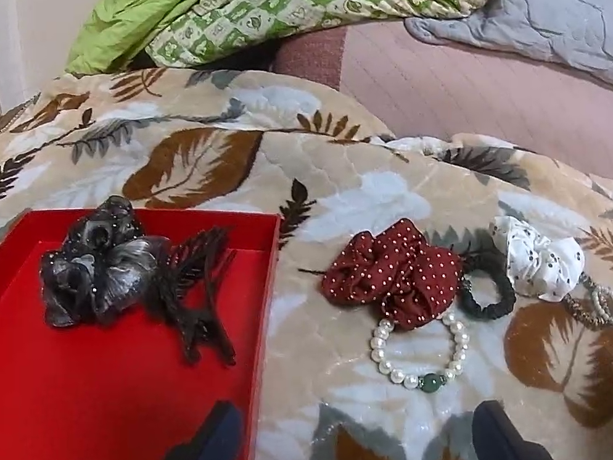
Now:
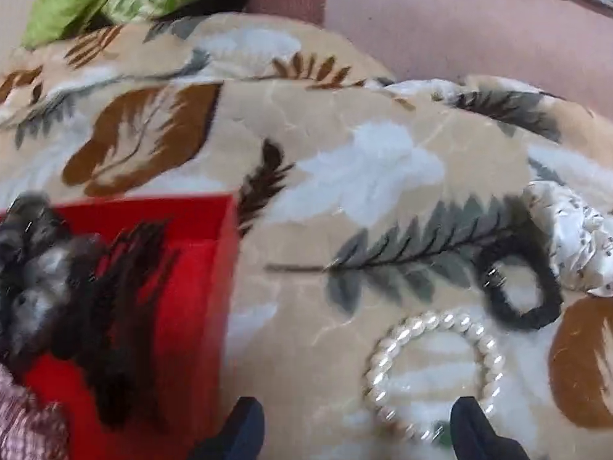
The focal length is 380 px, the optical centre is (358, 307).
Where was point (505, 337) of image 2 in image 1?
[470, 324]
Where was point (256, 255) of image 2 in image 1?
[289, 262]
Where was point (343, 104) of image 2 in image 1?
[354, 155]
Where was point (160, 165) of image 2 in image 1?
[209, 192]
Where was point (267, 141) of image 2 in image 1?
[296, 181]
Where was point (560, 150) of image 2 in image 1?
[527, 195]
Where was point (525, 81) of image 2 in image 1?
[502, 137]
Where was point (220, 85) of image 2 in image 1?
[261, 134]
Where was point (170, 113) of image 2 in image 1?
[219, 152]
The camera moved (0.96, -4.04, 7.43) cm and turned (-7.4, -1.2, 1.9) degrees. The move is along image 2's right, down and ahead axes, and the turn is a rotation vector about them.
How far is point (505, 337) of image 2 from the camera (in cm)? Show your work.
Same point in image 1: (470, 324)
Lens distortion: too large to triangulate
Depth by eye ≈ 18.7 cm
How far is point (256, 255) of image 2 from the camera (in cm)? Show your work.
Same point in image 1: (289, 262)
Lens distortion: small
Without the rotation = (289, 262) rotated by (7.4, 1.2, -1.9) degrees = (293, 214)
Disparity in y = 214 - 255 = -41 px
Pixels from centre = 214 - 307 = -93 px
Depth = (focal length · move down - pixels from centre · move ahead) / disparity = (380 · (-4.04) - (-93) · 7.43) / (-41) = (-1535.2 - (-690.99)) / (-41) = -844.21 / (-41) = 20.6 cm
